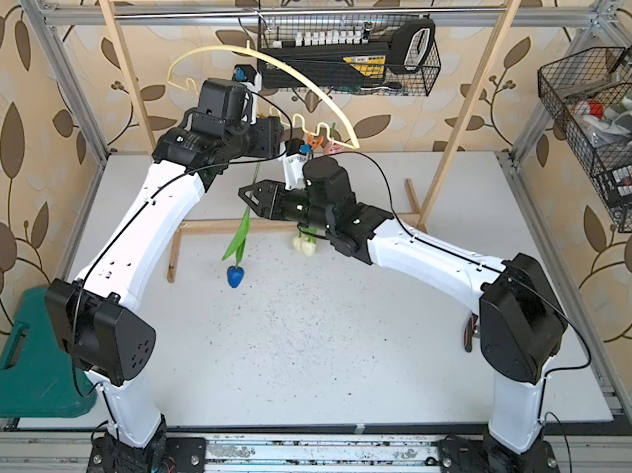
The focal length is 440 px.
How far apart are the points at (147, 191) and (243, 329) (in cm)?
49.6
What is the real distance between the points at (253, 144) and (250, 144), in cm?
1.2
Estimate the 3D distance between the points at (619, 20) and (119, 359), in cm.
110.6
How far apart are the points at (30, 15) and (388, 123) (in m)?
0.881
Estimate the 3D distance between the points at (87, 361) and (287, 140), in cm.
46.4
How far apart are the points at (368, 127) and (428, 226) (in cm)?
32.1
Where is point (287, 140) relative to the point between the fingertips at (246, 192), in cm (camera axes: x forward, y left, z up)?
-4.7, -7.6, 9.4
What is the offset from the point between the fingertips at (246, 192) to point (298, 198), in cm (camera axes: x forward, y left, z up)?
-9.2, -9.6, -1.1
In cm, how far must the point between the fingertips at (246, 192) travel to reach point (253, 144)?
15.5
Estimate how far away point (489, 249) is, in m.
1.029
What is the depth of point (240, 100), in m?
0.607
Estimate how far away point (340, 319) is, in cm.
92.6
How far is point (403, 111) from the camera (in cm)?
115.7
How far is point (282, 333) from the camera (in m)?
0.908
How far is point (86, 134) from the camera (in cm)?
118.7
